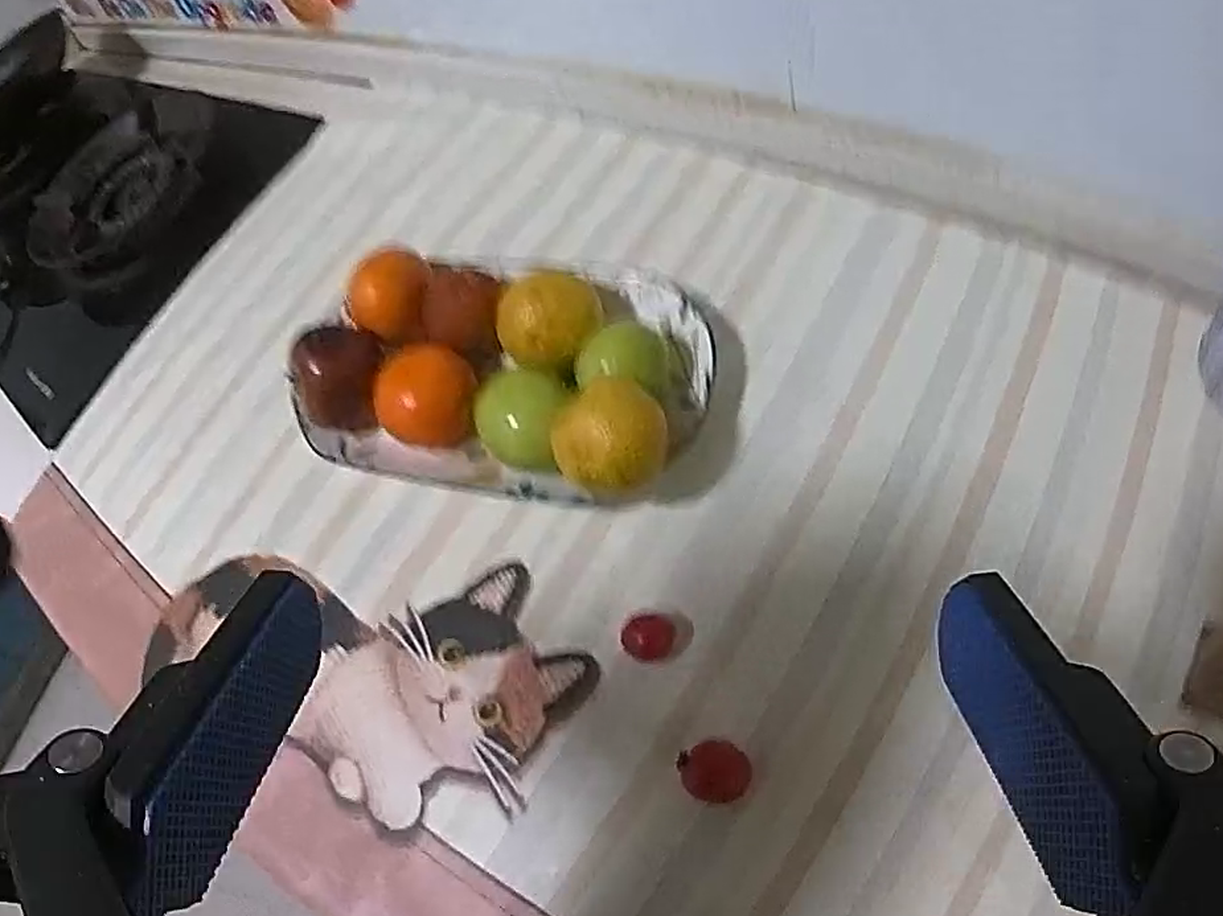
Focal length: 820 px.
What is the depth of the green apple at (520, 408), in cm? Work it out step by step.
Physical size ≈ 5.3 cm
Opposite edges: (507, 464), (530, 369)
Size in the image = √((530 - 507)² + (464 - 369)²) = 98 px
Distance = focal length × physical size / size in the image = 820 × 5.3 / 98 = 44.3 cm
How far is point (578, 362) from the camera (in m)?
0.449
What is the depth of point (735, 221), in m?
0.551
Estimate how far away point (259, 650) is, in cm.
9.5
